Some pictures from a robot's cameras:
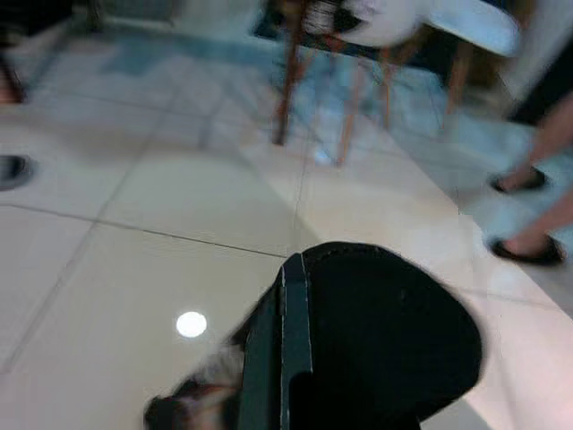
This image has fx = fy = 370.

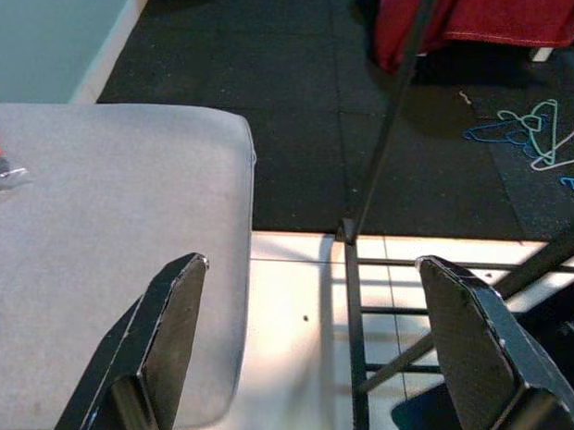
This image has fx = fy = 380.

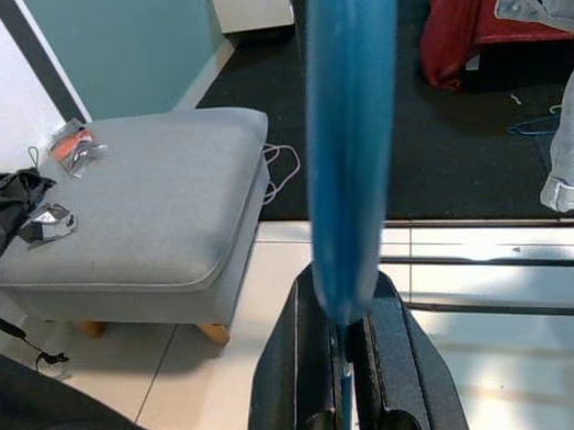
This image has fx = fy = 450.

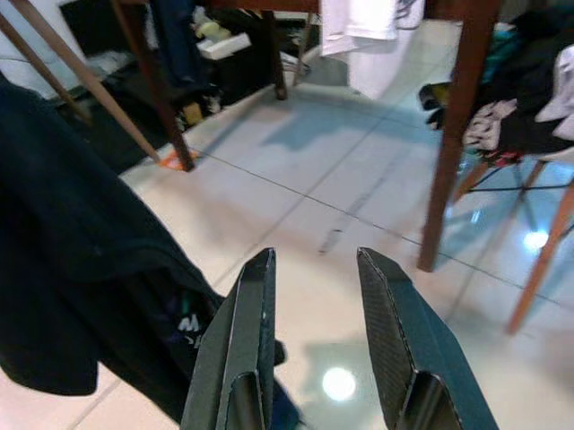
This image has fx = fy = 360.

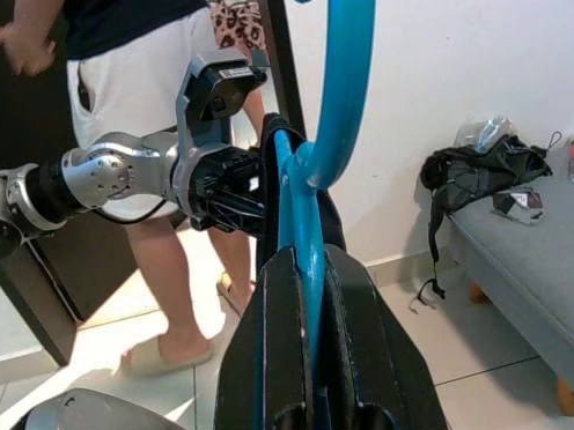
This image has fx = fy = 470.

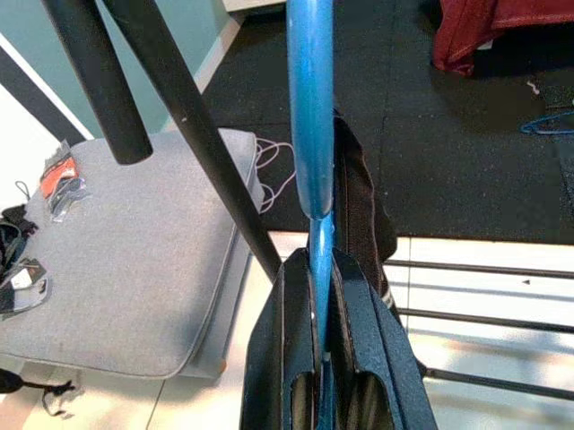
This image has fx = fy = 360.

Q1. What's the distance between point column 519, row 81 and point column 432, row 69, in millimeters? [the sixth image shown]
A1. around 287 mm

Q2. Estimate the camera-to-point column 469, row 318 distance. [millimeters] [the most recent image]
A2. around 792 mm

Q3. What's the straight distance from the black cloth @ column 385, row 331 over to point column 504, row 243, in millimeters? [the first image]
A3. around 1203 mm

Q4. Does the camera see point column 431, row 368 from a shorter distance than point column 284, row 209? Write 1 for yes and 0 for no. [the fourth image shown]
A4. 1

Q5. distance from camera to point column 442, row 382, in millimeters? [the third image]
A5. around 71 mm

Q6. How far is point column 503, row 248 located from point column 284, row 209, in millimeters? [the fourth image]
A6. around 617 mm

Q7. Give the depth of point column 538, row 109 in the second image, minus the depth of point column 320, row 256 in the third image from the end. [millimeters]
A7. 280 mm

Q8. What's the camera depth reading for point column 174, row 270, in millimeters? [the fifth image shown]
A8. around 1146 mm

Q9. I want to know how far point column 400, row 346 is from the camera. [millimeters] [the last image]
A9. around 73 mm

